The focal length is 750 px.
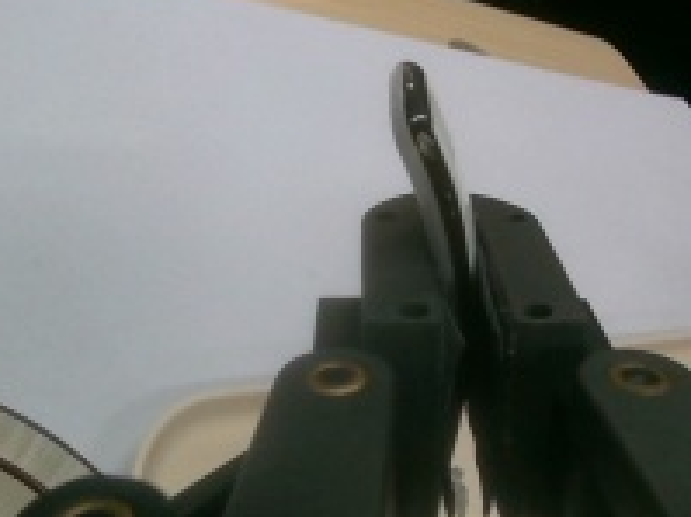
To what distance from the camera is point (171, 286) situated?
0.279 meters

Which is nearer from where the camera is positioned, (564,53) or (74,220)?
(74,220)

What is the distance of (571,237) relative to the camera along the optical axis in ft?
1.439

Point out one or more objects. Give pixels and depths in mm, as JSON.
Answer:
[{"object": "spoon handle", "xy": [428, 150], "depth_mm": 90}]

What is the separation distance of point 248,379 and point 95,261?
0.068 m

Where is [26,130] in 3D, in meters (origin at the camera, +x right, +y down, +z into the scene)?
(-0.121, -0.049, 0.286)

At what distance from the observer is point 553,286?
8.4cm

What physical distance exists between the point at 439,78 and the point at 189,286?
10.02 inches

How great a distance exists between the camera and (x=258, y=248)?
0.311 metres

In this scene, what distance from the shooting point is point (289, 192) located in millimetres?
340

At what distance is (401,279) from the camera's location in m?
0.087

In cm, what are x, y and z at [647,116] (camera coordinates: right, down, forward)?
(25.4, -12.0, 61.4)

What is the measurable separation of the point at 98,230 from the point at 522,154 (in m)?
0.282

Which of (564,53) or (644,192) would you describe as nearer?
(644,192)

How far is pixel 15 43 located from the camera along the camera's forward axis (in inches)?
12.17

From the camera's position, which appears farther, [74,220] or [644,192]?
[644,192]

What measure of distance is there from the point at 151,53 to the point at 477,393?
29.9 centimetres

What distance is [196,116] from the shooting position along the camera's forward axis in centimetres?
33.7
